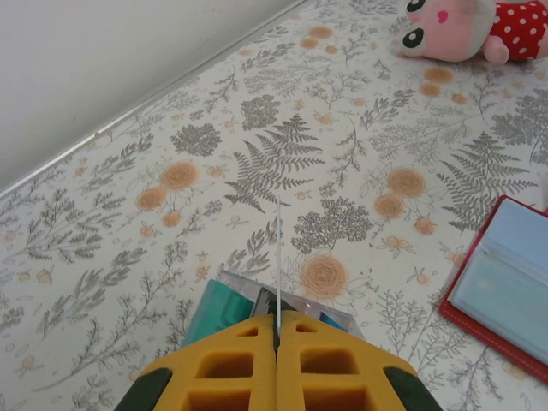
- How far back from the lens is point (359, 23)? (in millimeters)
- 571 mm.
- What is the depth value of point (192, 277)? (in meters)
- 0.309 m.
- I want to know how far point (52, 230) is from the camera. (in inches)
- 13.5 in.
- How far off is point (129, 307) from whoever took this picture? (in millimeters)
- 294 mm.
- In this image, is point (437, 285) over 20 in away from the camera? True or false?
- False.
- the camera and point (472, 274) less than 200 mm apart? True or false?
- False.
